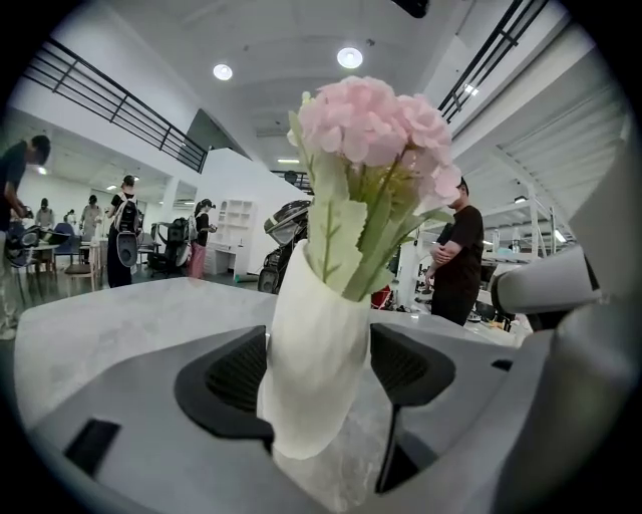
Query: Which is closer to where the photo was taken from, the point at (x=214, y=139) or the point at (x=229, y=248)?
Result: The point at (x=229, y=248), it seems.
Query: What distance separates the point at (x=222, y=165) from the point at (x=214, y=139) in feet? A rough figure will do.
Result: The distance is about 5 ft.
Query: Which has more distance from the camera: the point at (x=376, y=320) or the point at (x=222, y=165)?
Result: The point at (x=222, y=165), I'd say.
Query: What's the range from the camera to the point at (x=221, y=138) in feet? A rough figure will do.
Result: Estimated at 13 ft.
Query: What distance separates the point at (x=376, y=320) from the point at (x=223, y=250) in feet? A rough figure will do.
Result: Looks like 11 ft.
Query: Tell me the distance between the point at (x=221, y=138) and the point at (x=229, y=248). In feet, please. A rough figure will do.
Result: Around 14 ft.
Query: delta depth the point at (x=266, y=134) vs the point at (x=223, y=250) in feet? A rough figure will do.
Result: Something like 8 ft.
